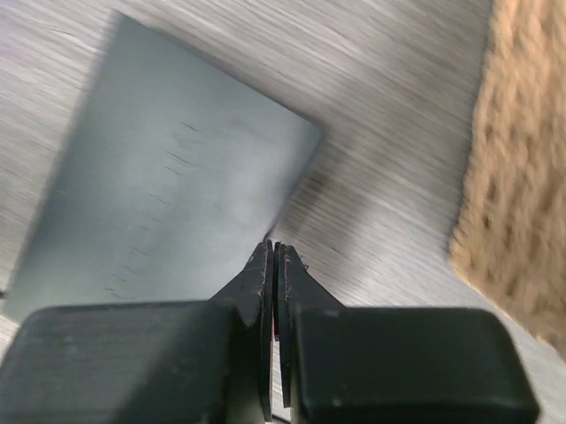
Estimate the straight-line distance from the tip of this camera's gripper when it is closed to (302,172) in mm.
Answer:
36

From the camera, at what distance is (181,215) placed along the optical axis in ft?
0.505

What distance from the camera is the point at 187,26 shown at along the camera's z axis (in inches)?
6.37

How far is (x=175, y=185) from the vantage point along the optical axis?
151 millimetres

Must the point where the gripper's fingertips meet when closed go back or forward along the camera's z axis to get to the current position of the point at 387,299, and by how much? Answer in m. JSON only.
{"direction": "forward", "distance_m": 0.027}

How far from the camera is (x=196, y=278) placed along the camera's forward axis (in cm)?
15.9

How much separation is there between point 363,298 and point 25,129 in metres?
0.198

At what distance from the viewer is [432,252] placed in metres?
0.169

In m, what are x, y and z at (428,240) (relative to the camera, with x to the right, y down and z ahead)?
(0.070, 0.014, 0.168)

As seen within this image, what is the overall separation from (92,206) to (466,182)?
17.3 cm

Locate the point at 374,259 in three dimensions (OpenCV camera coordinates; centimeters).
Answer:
(4.5, 2.4, 17.3)

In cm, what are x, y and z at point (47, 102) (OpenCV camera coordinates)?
(-12.2, -5.6, 17.6)

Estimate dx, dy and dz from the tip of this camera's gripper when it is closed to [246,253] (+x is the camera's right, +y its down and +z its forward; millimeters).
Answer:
(-14, 0, 4)

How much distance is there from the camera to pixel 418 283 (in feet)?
0.567

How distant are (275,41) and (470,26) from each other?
86 mm

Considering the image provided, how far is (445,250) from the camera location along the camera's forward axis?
0.551 ft

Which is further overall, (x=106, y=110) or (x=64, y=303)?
(x=64, y=303)

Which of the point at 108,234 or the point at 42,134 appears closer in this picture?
the point at 108,234

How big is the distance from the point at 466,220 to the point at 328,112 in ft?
0.262

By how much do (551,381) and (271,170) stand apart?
177mm

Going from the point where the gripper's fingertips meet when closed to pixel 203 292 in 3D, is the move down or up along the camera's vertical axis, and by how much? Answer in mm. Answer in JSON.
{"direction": "down", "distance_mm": 20}

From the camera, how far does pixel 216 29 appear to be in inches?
6.33

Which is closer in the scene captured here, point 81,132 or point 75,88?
point 81,132

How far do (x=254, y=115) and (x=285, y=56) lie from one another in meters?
0.039

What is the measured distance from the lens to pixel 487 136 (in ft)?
0.464
